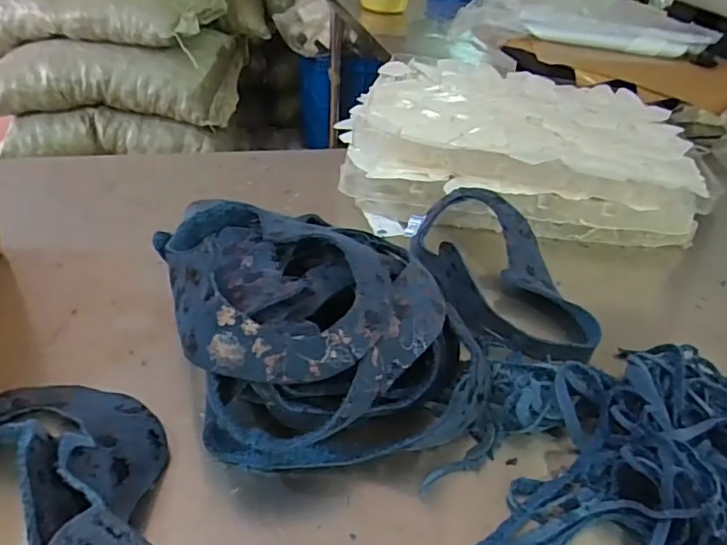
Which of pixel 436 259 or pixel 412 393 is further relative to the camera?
pixel 436 259

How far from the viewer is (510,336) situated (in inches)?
21.19

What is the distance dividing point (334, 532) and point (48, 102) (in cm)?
245.4

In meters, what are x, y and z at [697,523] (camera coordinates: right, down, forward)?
(0.225, 0.169, 0.361)

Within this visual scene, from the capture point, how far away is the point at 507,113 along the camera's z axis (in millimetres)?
792

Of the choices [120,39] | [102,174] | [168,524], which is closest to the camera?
[168,524]

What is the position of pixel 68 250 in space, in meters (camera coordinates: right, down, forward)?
(-0.321, -0.024, 0.639)

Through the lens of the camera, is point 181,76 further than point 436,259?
Yes

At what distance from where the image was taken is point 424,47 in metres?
1.892

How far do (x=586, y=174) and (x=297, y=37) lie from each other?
216.6 centimetres

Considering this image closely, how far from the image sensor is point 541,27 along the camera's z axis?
45.28 inches

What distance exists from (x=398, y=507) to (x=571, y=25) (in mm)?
1103

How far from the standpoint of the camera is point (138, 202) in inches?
28.42

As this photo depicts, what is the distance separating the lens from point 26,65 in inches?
90.09

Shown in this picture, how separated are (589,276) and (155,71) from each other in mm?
2036

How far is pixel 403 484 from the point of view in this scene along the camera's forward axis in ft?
1.375

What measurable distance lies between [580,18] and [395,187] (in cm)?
74.7

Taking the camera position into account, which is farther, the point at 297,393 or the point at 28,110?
the point at 28,110

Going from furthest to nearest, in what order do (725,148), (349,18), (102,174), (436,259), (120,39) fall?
(349,18), (120,39), (725,148), (102,174), (436,259)

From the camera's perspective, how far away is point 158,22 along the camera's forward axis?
2.107m

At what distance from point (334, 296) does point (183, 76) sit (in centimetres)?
204.6

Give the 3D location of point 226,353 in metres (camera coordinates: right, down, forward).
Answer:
(-0.092, 0.055, 0.389)

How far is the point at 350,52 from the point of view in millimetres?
2518
